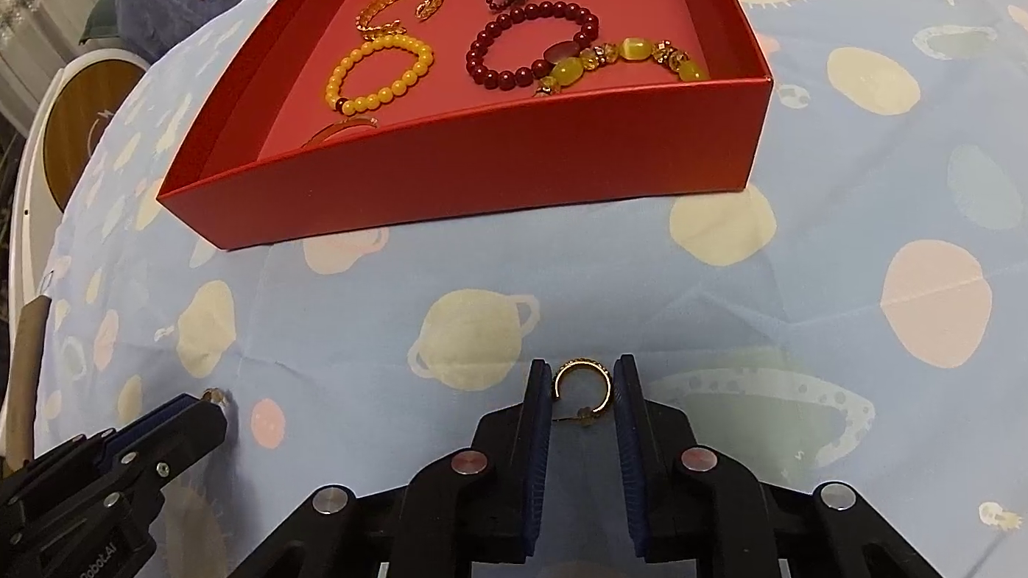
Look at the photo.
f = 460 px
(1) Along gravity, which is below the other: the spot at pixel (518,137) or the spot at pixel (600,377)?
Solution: spot at pixel (600,377)
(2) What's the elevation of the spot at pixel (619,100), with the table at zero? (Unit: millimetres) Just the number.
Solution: 47
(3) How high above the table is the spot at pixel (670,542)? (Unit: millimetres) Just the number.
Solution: 52
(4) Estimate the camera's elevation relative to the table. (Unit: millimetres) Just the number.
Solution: 128
